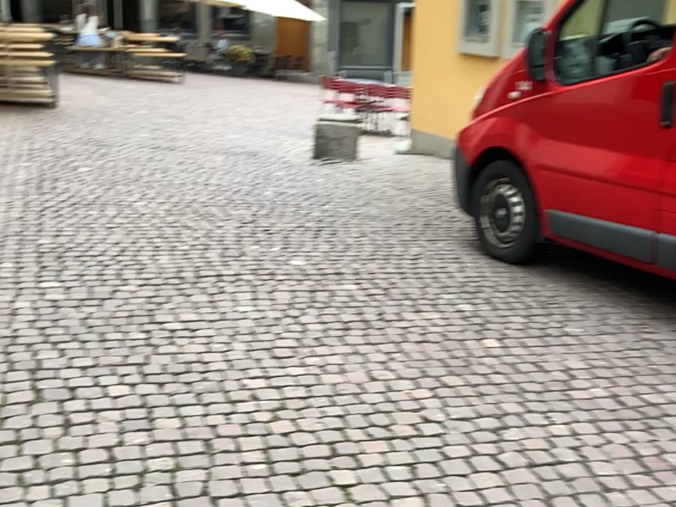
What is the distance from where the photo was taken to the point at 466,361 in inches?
172

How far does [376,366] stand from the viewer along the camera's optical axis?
4274 millimetres

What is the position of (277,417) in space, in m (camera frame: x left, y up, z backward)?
(0.23, -0.62, -3.72)

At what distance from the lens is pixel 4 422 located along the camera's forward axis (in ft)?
11.9

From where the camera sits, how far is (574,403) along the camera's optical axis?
3954 mm

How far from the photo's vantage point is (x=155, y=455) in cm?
338

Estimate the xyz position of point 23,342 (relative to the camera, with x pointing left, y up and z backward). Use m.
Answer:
(1.38, -0.39, -4.43)

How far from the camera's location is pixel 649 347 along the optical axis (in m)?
4.66

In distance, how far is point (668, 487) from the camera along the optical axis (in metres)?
3.25

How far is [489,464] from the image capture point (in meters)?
3.38

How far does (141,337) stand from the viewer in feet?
14.8
